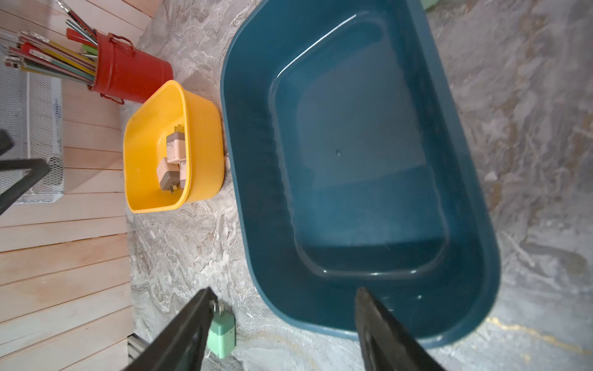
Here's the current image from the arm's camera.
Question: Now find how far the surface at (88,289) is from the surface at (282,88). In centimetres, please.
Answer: ~69.7 centimetres

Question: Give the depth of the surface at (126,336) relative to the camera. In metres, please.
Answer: Close to 0.588 metres.

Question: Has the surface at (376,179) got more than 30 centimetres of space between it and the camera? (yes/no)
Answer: No

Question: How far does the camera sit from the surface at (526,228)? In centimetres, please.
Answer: The camera is 12.9 centimetres from the surface at (526,228).

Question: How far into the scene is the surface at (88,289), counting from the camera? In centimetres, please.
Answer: Roughly 54.4 centimetres.

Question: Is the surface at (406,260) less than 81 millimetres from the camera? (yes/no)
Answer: No

